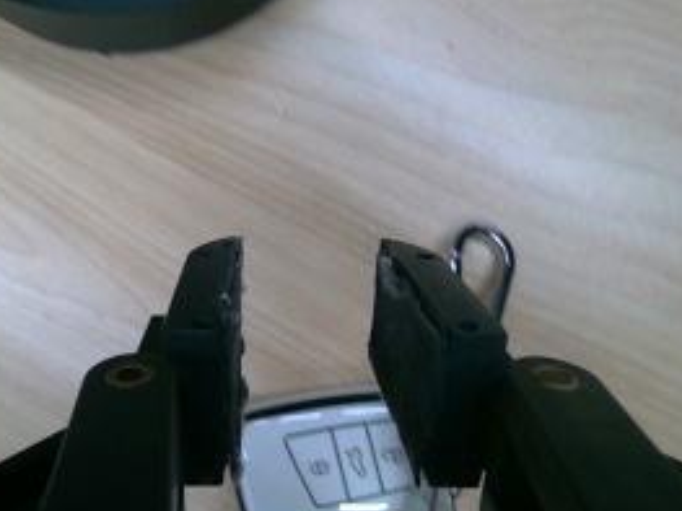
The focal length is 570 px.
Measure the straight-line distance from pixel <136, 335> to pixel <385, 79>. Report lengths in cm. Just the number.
11.4

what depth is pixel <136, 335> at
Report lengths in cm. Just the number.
17.3

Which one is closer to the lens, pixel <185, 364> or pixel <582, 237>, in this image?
pixel <185, 364>

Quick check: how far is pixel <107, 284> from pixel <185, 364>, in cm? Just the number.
11.4

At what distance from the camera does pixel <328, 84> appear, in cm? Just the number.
18.0

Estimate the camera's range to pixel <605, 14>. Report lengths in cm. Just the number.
19.0

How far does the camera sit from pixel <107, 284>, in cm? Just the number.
17.2

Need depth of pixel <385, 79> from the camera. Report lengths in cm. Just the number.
18.2

